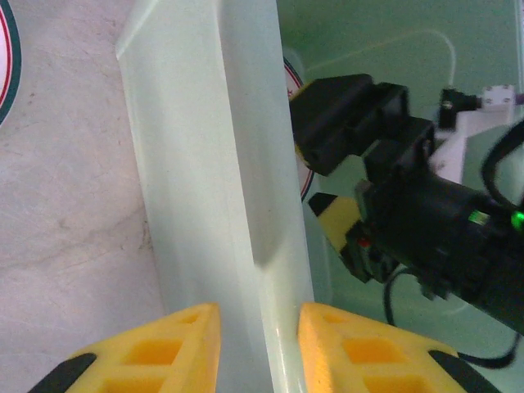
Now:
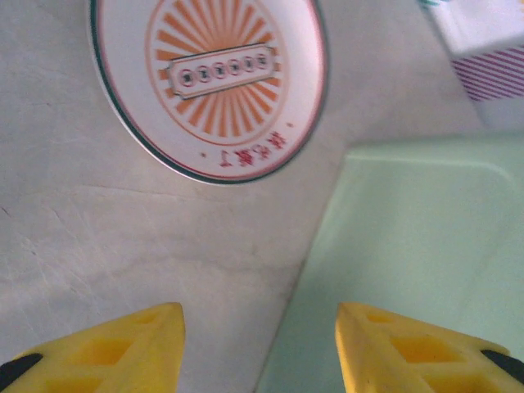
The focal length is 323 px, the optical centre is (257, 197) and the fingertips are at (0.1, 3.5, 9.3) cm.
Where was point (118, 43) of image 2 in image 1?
out of view
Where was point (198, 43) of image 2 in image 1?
out of view
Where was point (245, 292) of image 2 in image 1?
[85, 270]
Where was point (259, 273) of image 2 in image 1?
[90, 243]
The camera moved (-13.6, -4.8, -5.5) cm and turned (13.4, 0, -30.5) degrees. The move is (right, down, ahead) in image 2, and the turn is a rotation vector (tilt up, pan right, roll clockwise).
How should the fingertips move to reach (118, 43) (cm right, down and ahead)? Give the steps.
In image 1: out of view, so can't triangulate
Estimated depth: about 18.5 cm
Right of the camera: about -8.1 cm
Down from the camera: about -8.9 cm
From the fingertips = (right, down, depth) - fingertips = (-8.1, -8.9, 18.5) - (0.1, 3.5, 9.3) = (-8.2, -12.4, 9.2) cm
Is that point where the fingertips would close? no
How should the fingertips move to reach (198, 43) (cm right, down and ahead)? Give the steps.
In image 1: out of view, so can't triangulate
Estimated depth: about 21.5 cm
Right of the camera = (x - centre x) * depth / focal length = (198 - 257) * 21.5 / 323 = -3.9 cm
Down from the camera = (y - centre y) * depth / focal length = (43 - 197) * 21.5 / 323 = -10.3 cm
From the fingertips = (right, down, depth) - fingertips = (-3.9, -10.3, 21.5) - (0.1, 3.5, 9.3) = (-4.0, -13.8, 12.2) cm
Is that point where the fingertips would close? no
